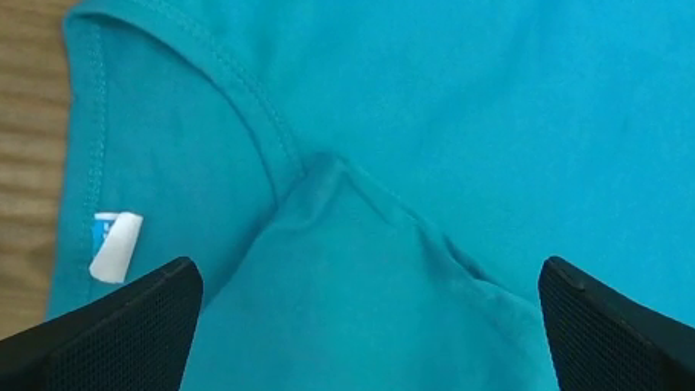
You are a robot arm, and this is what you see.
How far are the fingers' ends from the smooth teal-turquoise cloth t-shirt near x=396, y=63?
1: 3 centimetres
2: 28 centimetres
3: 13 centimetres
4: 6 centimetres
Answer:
3
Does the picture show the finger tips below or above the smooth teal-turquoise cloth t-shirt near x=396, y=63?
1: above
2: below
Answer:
2
